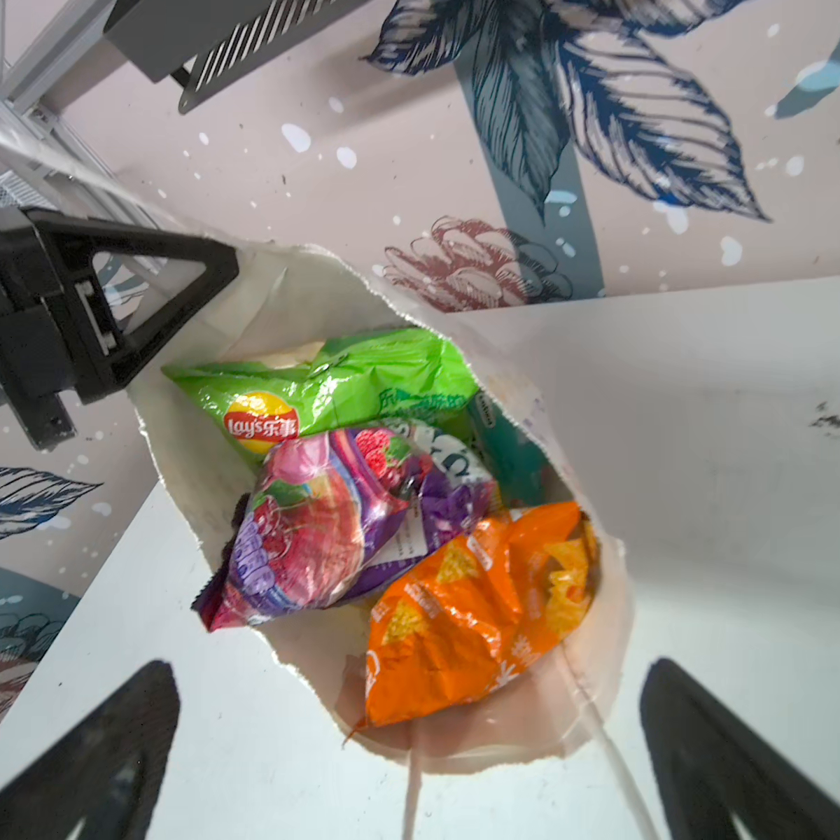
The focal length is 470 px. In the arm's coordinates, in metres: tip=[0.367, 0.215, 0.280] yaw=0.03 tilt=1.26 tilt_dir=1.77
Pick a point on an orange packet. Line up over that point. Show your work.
Orange packet: pixel (467, 605)
Where the gripper would land: (629, 820)
Gap right in the image ≈ -0.016 m
Gap up in the image ≈ 0.046 m
Image right, in the arm's axes = (cos(yaw), sin(yaw)) = (cos(0.03), sin(0.03)) = (1.000, 0.030)
Image up, in the arm's axes = (-sin(yaw), cos(yaw)) = (-0.030, 1.000)
Move = gap right × image right + gap up × image up = -0.016 × (1.000, 0.030) + 0.046 × (-0.030, 1.000) = (-0.017, 0.046) m
New position = tip + move = (0.367, 0.215) + (-0.017, 0.046) = (0.350, 0.261) m
Distance to move = √((-0.017)² + 0.046²) = 0.049 m
Lined up to begin with (within 0.02 m)? 0.049 ≥ 0.02, so no
